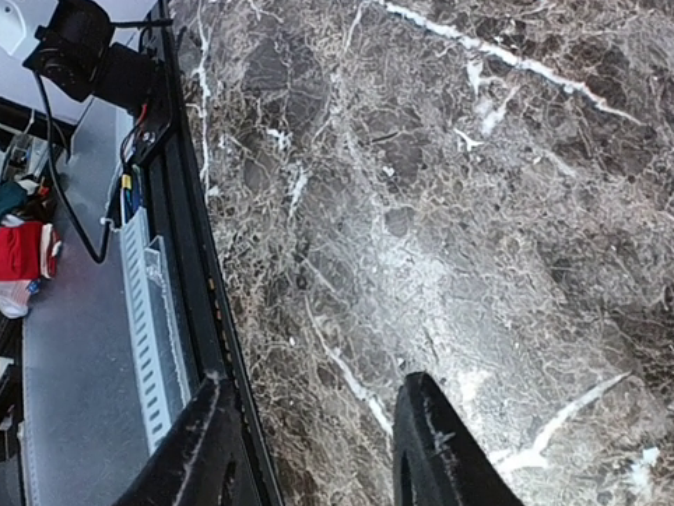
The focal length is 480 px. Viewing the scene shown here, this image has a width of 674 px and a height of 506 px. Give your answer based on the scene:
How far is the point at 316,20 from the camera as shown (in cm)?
31.5

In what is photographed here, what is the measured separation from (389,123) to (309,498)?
0.201 metres

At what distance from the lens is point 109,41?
0.409m

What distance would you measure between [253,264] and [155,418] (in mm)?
147

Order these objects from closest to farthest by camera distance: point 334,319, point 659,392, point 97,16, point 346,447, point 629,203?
point 659,392
point 629,203
point 346,447
point 334,319
point 97,16

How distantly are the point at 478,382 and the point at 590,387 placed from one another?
4.7 cm

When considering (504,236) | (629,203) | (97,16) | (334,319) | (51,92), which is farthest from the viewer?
(51,92)

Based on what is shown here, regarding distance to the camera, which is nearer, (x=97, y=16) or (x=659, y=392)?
(x=659, y=392)

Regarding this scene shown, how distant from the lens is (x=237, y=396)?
0.921 feet

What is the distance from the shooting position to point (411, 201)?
22.8 centimetres

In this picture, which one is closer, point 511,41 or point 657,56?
point 657,56

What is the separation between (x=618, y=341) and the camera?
0.152 metres

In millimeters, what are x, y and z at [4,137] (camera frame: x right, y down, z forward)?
(-893, -303, 1050)

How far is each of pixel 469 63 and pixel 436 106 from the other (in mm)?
28

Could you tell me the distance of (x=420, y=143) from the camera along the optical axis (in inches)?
9.15

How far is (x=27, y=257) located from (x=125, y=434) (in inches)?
14.29

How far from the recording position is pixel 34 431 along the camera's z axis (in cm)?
52.3

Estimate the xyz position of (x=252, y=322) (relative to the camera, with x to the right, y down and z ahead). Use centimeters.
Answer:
(-5.1, 4.2, 28.6)

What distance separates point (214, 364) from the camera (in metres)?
0.301

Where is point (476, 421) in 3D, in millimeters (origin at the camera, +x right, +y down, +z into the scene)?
(57, 69, 182)

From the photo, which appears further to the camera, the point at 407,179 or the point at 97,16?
the point at 97,16

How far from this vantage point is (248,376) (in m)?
0.276

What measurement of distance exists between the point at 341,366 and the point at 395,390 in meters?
0.034
